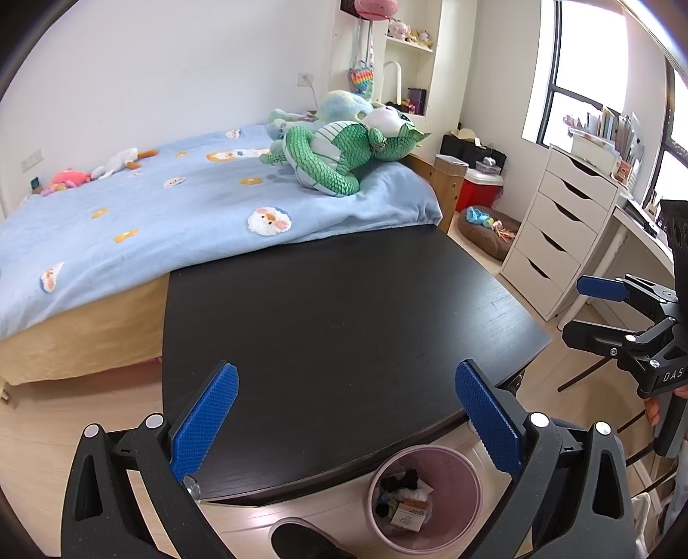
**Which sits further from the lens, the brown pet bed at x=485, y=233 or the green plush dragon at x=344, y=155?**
The brown pet bed is deeper.

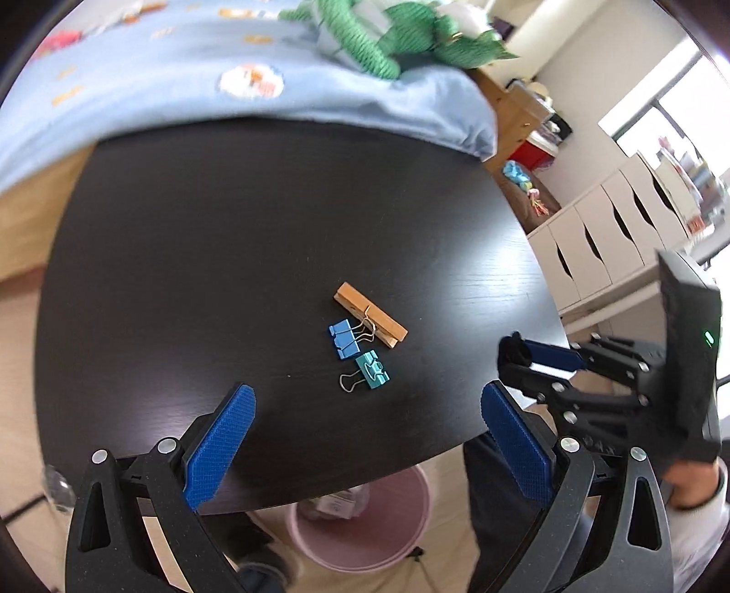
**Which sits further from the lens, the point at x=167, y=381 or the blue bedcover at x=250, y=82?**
The blue bedcover at x=250, y=82 is deeper.

